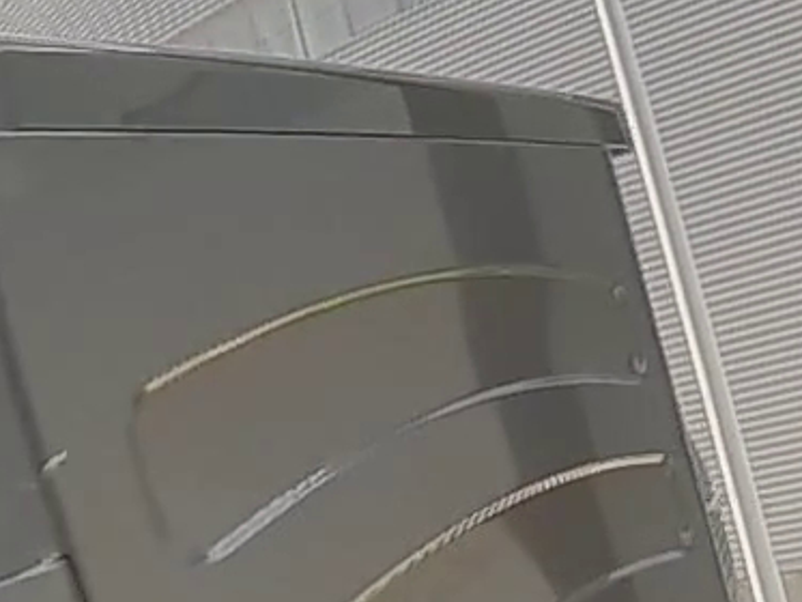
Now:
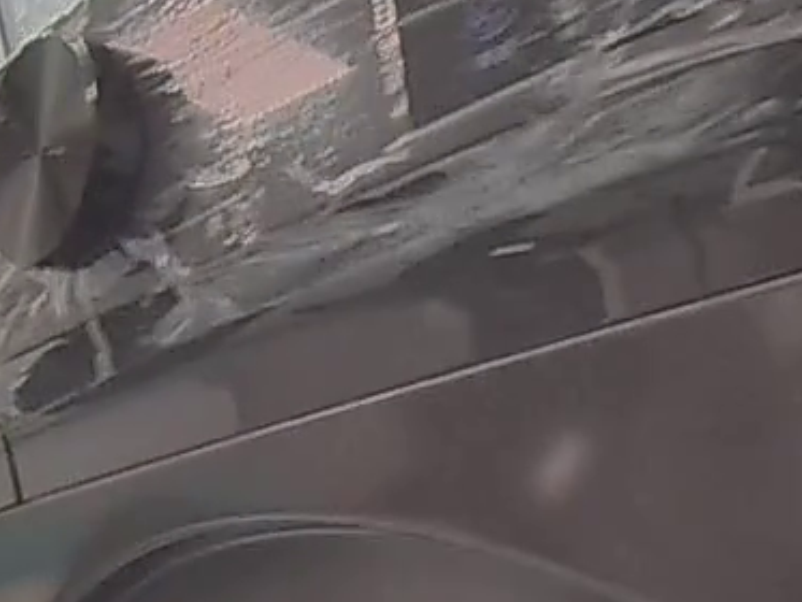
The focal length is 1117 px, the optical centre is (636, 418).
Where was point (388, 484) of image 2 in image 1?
out of view
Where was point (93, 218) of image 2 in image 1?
out of view
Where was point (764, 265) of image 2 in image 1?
out of view
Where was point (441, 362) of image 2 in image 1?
out of view
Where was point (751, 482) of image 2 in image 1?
out of view
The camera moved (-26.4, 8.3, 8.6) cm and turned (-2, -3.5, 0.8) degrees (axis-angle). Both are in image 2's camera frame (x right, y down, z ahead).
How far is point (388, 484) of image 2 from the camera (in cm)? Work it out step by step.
In image 1: out of view, so can't triangulate
Depth ≈ 24.4 cm
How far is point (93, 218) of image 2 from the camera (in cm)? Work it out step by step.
In image 1: out of view, so can't triangulate
Depth ≈ 25.0 cm
